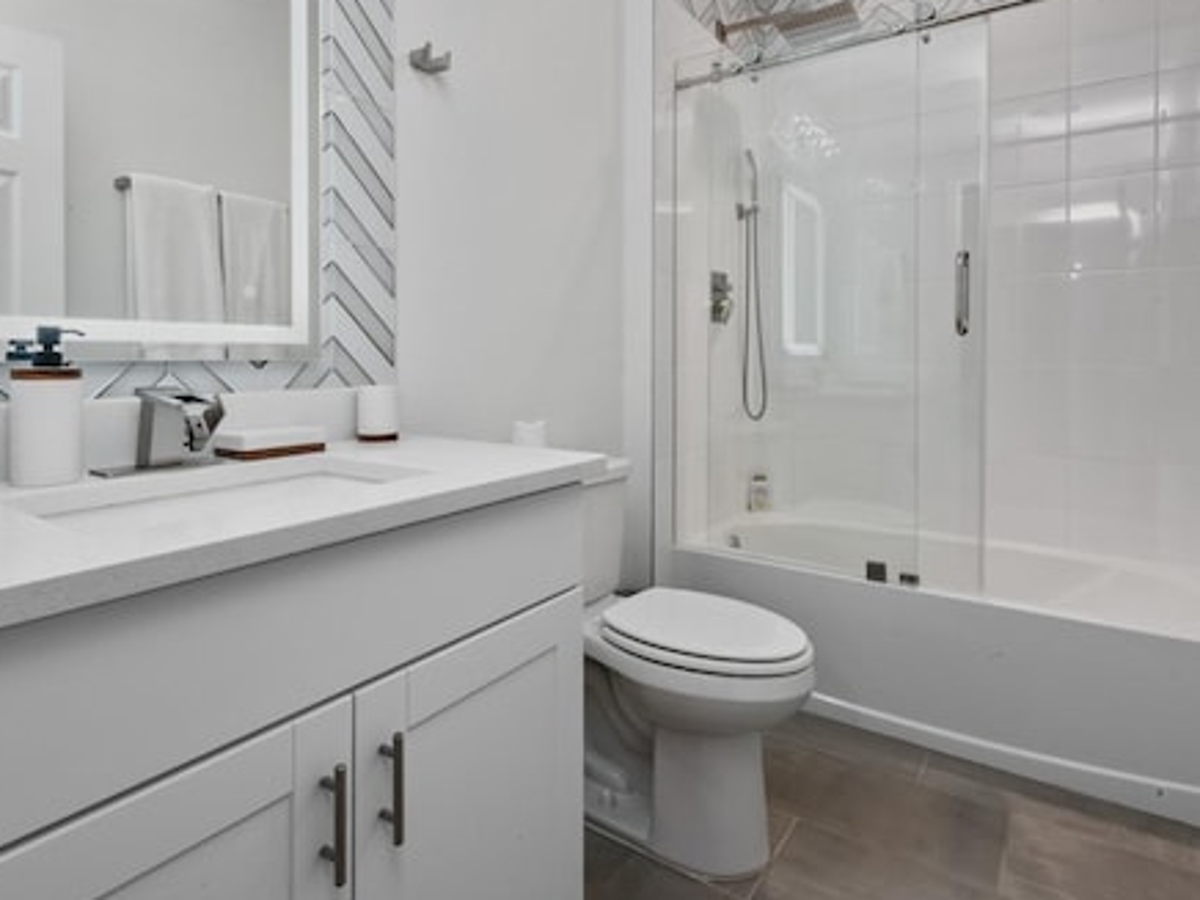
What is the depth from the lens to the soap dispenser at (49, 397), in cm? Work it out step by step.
Opposite edges: (45, 325), (45, 486)
Actual size across the line of sight: about 21.0 cm
Apparent size = 486 - 325 = 161 px
Focal length: about 740 px
Distance from the camera = focal length * actual size / apparent size = 740 * 21.0 / 161 = 96.5 cm
